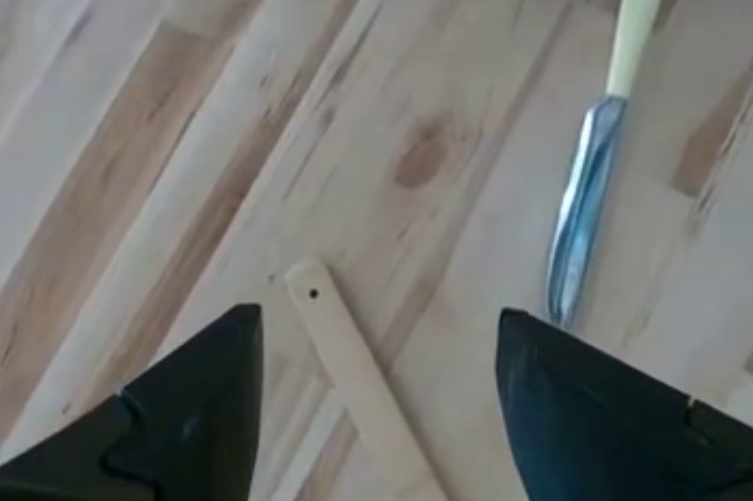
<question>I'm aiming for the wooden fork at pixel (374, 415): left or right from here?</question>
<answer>right</answer>
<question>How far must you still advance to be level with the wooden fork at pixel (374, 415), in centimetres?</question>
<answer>~15.9 cm</answer>
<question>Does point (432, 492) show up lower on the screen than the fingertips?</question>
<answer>yes</answer>
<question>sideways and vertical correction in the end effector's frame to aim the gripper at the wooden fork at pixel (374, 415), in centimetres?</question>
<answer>right: 1.7 cm, down: 12.7 cm</answer>
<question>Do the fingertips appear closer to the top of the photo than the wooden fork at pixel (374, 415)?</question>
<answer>yes</answer>
